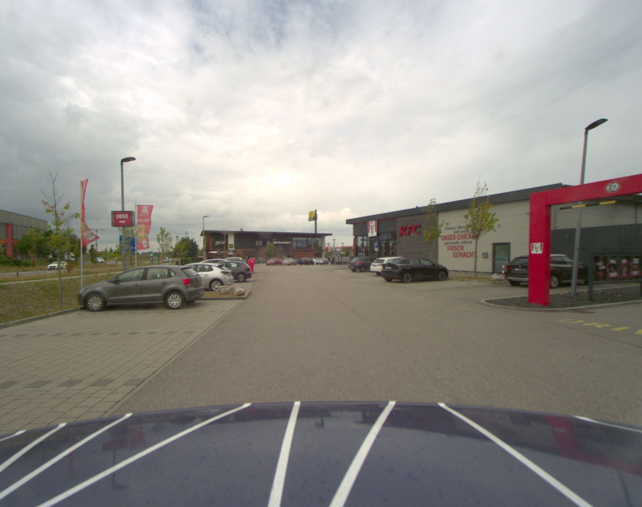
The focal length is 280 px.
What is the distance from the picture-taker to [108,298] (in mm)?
8185

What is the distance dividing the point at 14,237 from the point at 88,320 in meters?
80.6

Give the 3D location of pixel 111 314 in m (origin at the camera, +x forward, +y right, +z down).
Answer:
(8.46, -6.76, 1.97)

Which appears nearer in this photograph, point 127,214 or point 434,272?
point 127,214

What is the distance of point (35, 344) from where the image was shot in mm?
5345

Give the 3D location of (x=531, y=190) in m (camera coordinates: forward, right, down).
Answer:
(19.63, 13.57, -4.09)

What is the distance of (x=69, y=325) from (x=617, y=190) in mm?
14151

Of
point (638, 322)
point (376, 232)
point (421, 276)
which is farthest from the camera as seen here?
point (376, 232)

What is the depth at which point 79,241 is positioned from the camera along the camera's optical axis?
16.0 metres

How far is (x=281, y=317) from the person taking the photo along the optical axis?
315 inches

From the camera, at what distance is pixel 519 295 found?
11.8m

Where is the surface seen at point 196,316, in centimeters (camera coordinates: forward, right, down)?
(811, -375, 191)

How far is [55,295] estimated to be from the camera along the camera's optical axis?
51.0 feet

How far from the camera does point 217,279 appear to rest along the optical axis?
43.5 feet

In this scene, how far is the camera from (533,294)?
8.62m

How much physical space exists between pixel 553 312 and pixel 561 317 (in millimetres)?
459

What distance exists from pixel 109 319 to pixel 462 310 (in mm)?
10530

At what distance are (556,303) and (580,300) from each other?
5.02 feet

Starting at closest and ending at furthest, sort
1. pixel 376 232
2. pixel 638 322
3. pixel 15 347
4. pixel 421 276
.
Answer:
pixel 15 347 < pixel 638 322 < pixel 421 276 < pixel 376 232

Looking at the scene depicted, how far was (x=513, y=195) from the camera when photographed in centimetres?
2065

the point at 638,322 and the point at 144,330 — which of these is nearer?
the point at 144,330

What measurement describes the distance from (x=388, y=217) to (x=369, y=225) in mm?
3912

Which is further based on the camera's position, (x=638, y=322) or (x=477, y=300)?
(x=477, y=300)
